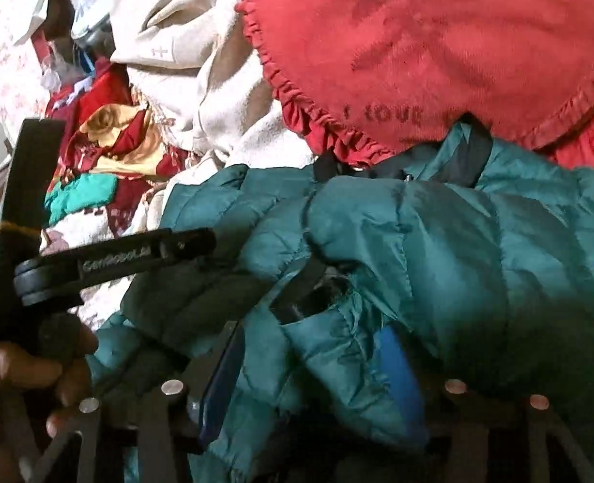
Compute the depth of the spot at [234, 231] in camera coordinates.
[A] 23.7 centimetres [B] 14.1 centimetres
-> A
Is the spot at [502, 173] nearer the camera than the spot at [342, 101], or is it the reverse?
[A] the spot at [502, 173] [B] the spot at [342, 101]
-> A
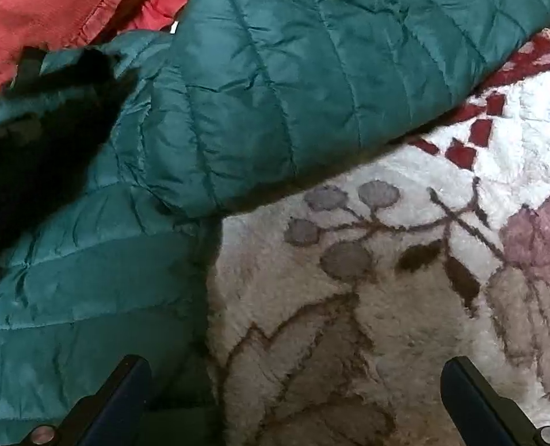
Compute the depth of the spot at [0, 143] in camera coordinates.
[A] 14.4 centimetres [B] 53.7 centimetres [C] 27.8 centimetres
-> A
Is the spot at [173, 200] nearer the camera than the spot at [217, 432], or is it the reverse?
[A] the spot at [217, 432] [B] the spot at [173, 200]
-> A
